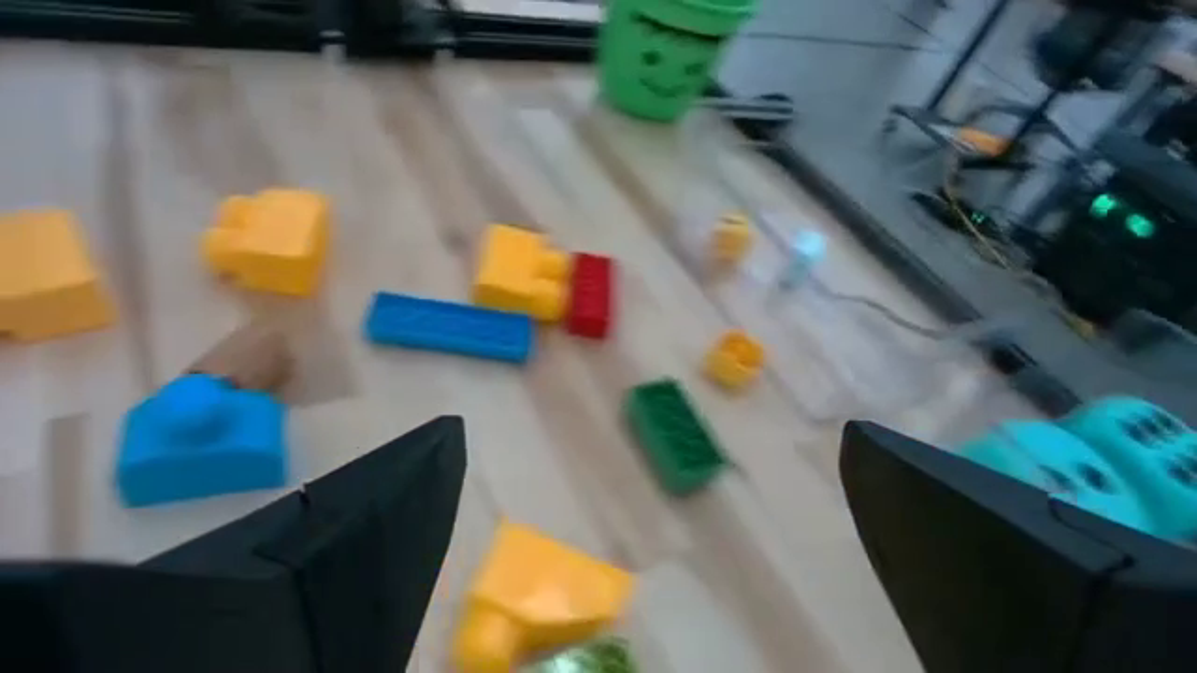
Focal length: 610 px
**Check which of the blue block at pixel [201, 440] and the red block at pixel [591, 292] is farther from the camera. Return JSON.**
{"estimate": "red block"}

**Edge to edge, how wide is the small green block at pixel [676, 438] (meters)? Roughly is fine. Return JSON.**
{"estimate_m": 0.04}

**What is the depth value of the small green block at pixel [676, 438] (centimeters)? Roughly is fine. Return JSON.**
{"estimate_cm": 34}

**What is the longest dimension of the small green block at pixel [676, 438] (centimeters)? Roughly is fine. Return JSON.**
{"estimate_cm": 7}

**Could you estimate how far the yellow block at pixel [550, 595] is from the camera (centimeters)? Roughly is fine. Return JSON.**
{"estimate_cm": 25}

